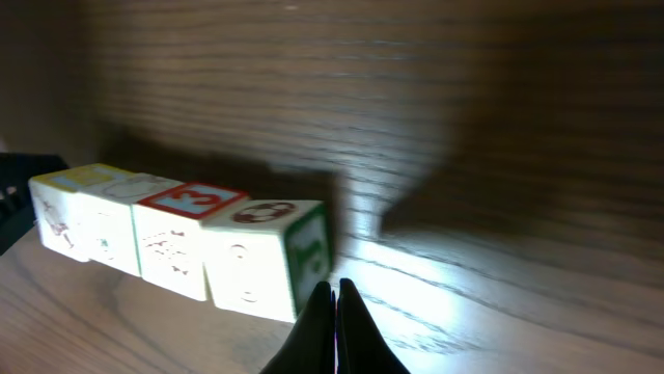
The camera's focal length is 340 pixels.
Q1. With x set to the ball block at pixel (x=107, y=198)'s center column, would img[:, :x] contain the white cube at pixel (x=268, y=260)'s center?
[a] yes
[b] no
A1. b

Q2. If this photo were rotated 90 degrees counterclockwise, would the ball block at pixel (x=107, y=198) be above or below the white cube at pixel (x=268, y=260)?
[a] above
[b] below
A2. b

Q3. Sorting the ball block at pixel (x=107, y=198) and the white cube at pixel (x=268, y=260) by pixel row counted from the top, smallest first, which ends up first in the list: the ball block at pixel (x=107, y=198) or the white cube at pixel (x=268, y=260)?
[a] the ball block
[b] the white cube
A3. a

